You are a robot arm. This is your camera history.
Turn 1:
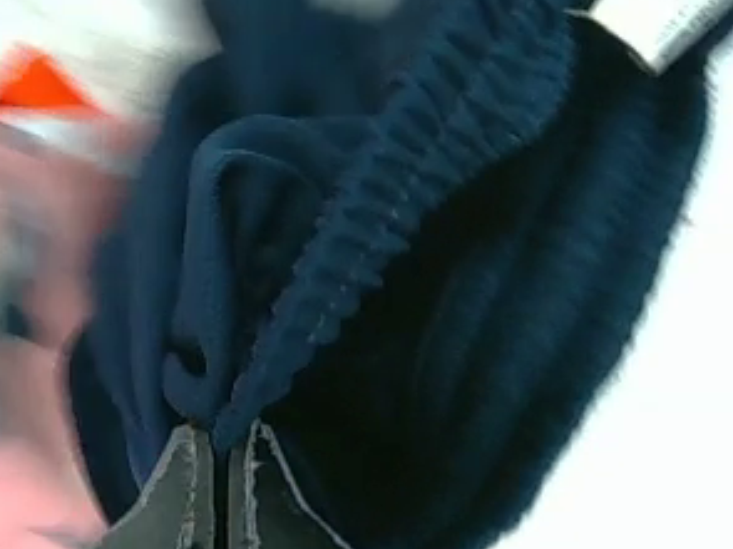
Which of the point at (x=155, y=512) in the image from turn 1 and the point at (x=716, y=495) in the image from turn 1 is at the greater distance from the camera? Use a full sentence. Given the point at (x=155, y=512) in the image from turn 1 and the point at (x=716, y=495) in the image from turn 1, the farther one from the lens is the point at (x=716, y=495) in the image from turn 1.
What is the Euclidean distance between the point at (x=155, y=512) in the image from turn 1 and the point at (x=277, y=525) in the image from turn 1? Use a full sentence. As the crow flies, the point at (x=155, y=512) in the image from turn 1 to the point at (x=277, y=525) in the image from turn 1 is 13 mm.
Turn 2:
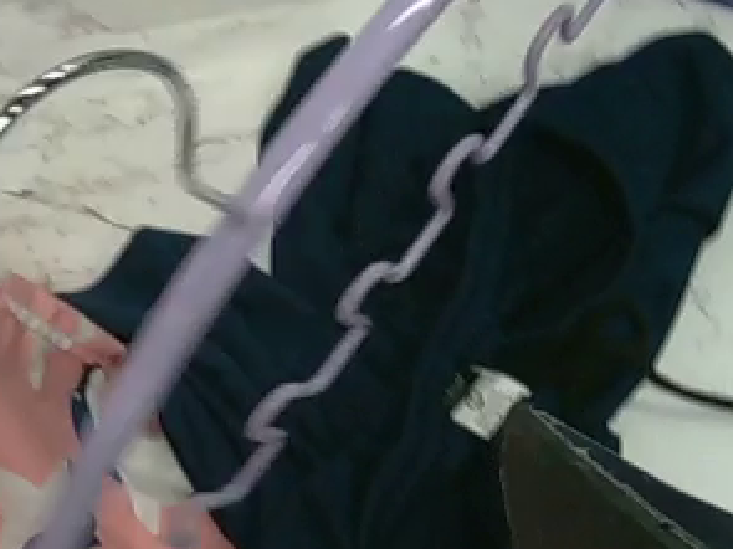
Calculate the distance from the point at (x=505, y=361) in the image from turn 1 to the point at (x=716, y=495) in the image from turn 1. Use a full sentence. The direct distance between the point at (x=505, y=361) in the image from turn 1 and the point at (x=716, y=495) in the image from turn 1 works out to 315 mm.
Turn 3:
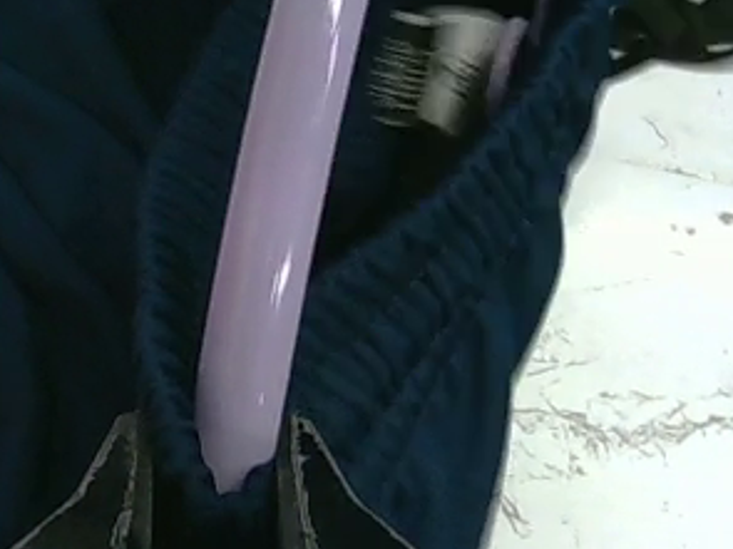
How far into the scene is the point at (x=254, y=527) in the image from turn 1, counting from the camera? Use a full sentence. The photo places the point at (x=254, y=527) in the image from turn 1 at a depth of 97 mm.
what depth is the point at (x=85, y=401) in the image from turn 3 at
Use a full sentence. From where the picture was taken, the point at (x=85, y=401) in the image from turn 3 is about 315 mm away.
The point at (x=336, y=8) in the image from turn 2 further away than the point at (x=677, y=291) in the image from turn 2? yes
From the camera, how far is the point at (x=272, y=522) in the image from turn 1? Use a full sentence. From where the picture was taken, the point at (x=272, y=522) in the image from turn 1 is about 99 mm away.
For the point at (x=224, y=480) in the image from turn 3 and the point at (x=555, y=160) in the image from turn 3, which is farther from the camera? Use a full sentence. For the point at (x=224, y=480) in the image from turn 3 versus the point at (x=555, y=160) in the image from turn 3, the deeper object is the point at (x=555, y=160) in the image from turn 3.
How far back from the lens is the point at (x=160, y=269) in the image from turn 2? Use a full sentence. The distance between the lens and the point at (x=160, y=269) in the image from turn 2 is 573 mm.
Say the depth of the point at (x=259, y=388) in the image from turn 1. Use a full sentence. From where the picture was taken, the point at (x=259, y=388) in the image from turn 1 is about 143 mm away.
